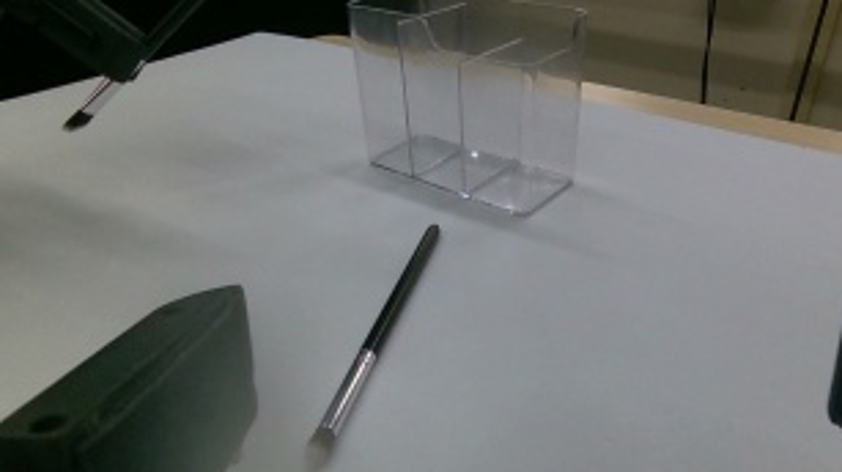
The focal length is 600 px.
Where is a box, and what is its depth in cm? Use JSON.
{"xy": [511, 75], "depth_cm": 29.1}
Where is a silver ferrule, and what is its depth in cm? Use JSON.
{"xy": [366, 360], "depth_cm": 23.7}
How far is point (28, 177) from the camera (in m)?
0.387
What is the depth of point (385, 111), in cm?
35.9
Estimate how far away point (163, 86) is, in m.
0.539
